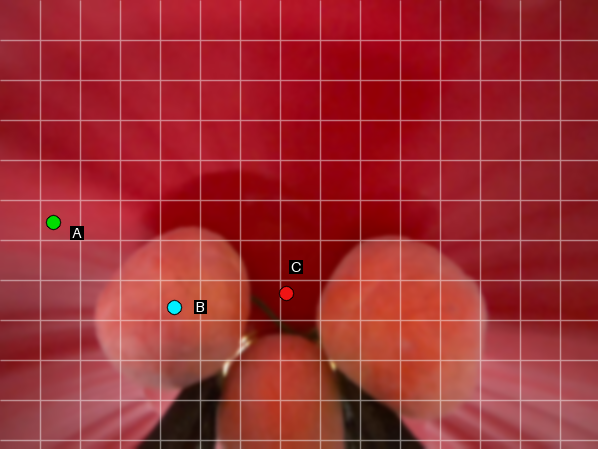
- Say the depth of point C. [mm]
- 95 mm.
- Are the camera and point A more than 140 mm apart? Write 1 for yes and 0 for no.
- 0
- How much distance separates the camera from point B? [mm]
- 58 mm.
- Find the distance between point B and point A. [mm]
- 41 mm.
